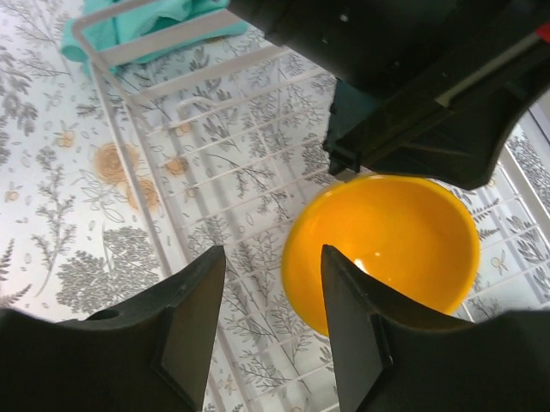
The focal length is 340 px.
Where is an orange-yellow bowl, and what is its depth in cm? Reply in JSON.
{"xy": [404, 227], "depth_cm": 21.8}
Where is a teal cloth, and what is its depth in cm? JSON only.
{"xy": [132, 25], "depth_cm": 29.2}
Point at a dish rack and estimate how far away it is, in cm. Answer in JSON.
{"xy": [234, 167], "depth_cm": 30.7}
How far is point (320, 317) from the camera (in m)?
0.204
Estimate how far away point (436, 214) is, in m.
0.200
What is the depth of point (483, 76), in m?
0.093
